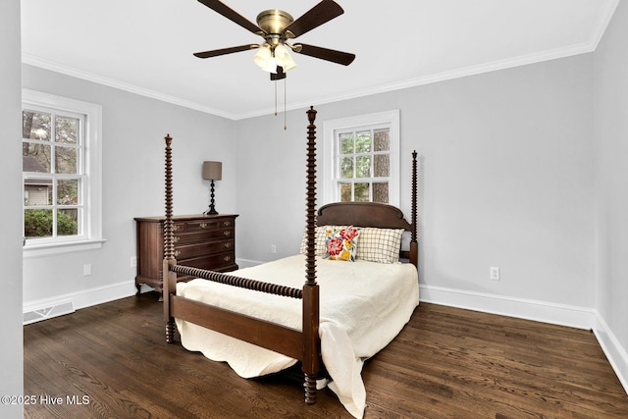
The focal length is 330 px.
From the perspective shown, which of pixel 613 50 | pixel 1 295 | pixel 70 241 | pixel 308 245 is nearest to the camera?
pixel 1 295

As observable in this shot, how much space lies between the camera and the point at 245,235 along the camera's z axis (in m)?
5.34

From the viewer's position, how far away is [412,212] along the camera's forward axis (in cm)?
377

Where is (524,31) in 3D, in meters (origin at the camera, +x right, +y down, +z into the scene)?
(1.73, -1.46, 2.74)

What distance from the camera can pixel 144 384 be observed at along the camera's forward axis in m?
2.15

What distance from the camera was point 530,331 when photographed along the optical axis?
2.98 meters

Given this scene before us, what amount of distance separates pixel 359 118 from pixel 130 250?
3266 millimetres

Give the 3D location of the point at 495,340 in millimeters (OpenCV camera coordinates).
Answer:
(1508, 1096, 2781)

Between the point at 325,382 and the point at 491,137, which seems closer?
the point at 325,382

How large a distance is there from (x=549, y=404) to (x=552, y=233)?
177cm

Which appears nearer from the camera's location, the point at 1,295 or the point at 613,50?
the point at 1,295

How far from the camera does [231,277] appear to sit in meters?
2.35

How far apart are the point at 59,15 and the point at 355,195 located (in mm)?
3324

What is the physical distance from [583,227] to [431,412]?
2353 millimetres

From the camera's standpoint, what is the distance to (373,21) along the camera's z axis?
2561 mm

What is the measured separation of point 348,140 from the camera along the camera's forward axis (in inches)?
174

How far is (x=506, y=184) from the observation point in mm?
3348

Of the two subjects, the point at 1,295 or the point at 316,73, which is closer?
the point at 1,295

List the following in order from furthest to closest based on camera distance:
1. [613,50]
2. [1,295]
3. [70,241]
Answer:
[70,241]
[613,50]
[1,295]

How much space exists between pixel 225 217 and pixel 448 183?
289cm

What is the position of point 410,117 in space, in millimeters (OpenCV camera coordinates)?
(1124, -1072, 3881)

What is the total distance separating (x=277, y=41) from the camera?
2076 millimetres

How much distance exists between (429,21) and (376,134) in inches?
67.7
